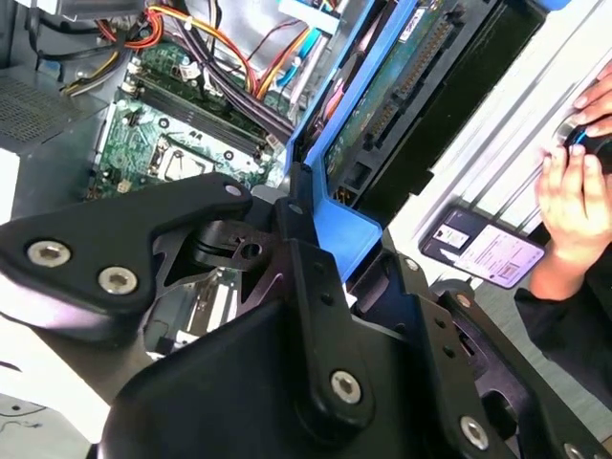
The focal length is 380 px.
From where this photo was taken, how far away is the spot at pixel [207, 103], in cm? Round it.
The spot at pixel [207, 103] sits about 37 centimetres away.
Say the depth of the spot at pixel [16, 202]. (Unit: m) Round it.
The spot at pixel [16, 202] sits about 0.29 metres away.
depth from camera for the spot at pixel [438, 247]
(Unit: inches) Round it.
That's 19 inches.
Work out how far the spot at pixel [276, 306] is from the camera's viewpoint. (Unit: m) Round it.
0.08 metres from the camera.
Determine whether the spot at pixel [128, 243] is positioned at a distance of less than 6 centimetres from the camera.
No
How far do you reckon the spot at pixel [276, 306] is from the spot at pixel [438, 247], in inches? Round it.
I'd say 17 inches.
